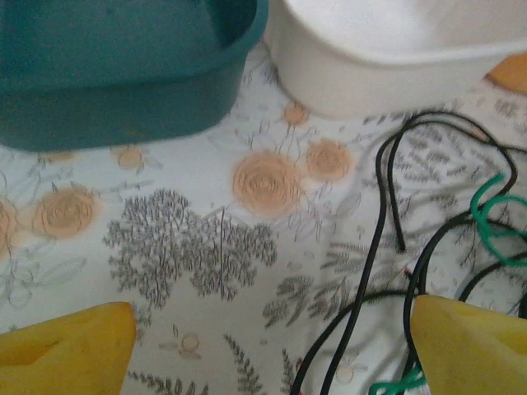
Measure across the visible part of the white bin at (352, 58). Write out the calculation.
Actual size: about 12.9 cm
Edge pixels: (272, 58), (503, 58)
Apparent size = 503 - 272 = 231 px
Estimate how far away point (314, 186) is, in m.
0.19
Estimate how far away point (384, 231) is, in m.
0.18
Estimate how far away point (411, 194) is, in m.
0.20
